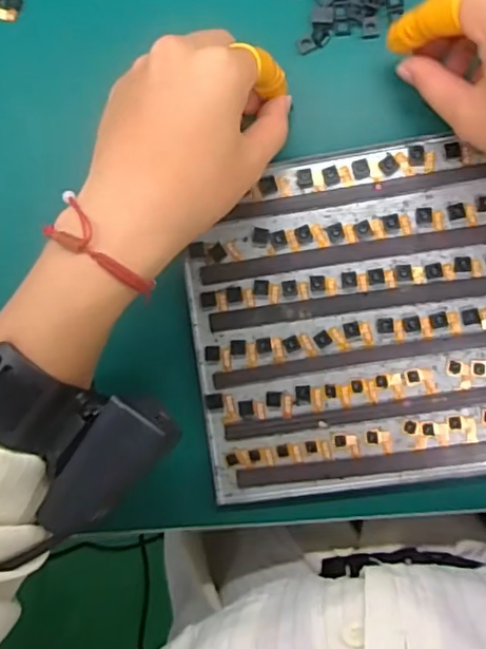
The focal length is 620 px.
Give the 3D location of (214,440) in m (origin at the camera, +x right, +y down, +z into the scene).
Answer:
(-0.015, 0.063, 0.350)

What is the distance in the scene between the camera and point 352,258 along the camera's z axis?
0.34m

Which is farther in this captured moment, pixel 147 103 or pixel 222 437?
pixel 222 437

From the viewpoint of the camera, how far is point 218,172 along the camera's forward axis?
276mm

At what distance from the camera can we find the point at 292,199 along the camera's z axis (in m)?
0.34

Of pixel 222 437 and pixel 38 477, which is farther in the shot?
pixel 222 437

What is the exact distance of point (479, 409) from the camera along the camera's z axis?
0.33 m

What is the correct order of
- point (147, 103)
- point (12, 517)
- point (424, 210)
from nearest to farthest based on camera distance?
point (147, 103), point (12, 517), point (424, 210)

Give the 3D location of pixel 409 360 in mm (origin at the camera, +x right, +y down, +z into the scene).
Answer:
(90, 19, 333)

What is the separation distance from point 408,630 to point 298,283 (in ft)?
0.57

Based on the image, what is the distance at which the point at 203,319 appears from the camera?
34.9cm

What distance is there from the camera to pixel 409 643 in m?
0.23

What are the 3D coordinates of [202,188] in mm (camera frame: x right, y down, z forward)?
(-17, -60, 273)

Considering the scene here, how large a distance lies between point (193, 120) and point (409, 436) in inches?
7.76

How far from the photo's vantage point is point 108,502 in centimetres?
29.0

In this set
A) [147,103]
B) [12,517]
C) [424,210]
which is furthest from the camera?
[424,210]

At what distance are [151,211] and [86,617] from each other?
1168 millimetres

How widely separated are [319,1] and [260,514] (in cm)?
28.4

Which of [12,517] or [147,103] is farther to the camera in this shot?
[12,517]

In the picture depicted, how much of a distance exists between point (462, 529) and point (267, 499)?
12.2 centimetres

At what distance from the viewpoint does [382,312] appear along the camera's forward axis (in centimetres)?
33.4

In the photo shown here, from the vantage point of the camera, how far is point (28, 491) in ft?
0.94

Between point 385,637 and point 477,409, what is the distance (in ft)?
0.45
